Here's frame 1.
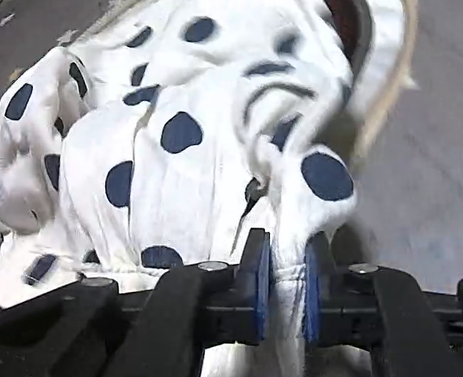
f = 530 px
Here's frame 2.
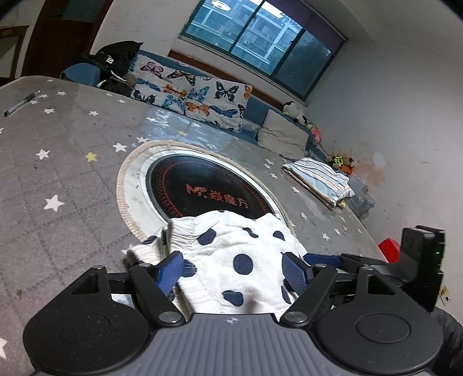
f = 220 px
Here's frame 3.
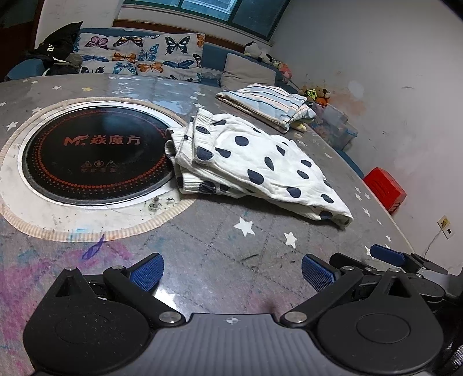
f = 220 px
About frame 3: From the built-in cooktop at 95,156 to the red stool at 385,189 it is 60.1 inches.
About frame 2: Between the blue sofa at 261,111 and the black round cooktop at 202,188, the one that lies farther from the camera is the blue sofa.
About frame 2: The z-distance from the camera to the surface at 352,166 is 80.3 inches.
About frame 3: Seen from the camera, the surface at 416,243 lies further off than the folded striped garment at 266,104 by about 28.3 inches.
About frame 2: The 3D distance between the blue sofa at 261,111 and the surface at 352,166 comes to 44.6 inches.
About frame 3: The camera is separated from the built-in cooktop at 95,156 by 8.6 inches.
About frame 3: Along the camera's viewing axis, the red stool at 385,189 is 46.7 inches out.
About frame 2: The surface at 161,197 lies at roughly 10.9 inches from the camera.
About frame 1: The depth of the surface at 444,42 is 10.5 inches.
